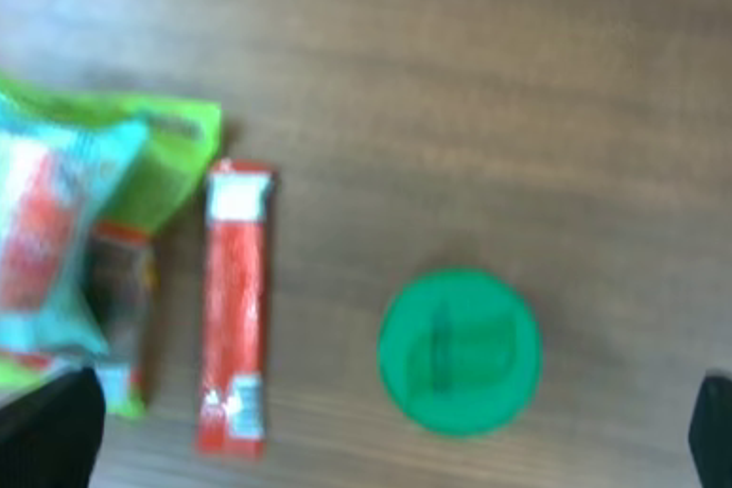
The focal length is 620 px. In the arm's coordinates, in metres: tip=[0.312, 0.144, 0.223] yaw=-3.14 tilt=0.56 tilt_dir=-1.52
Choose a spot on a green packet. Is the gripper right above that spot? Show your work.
Green packet: pixel (161, 184)
Where the gripper would land: (412, 301)
Offset right in the picture: about -0.135 m
Offset up in the picture: about 0.060 m
Picture right, in the arm's axes = (cos(yaw), sin(yaw)) = (cos(-3.14), sin(-3.14)) = (-1.000, -0.002)
Picture up, in the arm's axes = (-sin(yaw), cos(yaw)) = (0.002, -1.000)
Move = offset right * picture right + offset up * picture up = -0.135 * (-1.000, -0.002) + 0.060 * (0.002, -1.000) = (0.135, -0.060) m
Goal = tip + move = (0.312, 0.144) + (0.135, -0.060) = (0.447, 0.084) m
Distance to move = sqrt(0.135^2 + (-0.060)^2) = 0.148 m
Lined up (within 0.02 m)? 0.148 >= 0.02, so no
